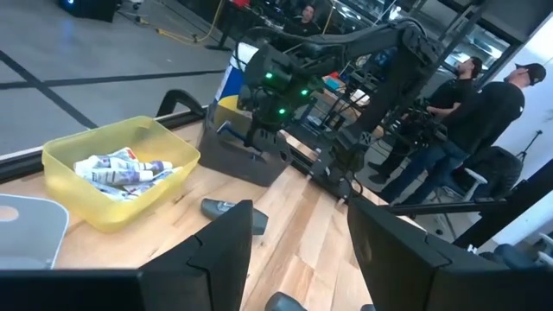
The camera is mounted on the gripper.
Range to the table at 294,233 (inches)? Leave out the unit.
21.2
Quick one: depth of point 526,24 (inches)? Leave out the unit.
144.6
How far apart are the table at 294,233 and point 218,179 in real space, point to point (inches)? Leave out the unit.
7.2
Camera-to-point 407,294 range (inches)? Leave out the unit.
2.7
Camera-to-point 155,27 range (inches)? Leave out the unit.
154.1
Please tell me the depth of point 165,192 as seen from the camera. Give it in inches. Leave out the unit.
16.7
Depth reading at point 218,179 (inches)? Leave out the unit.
21.8
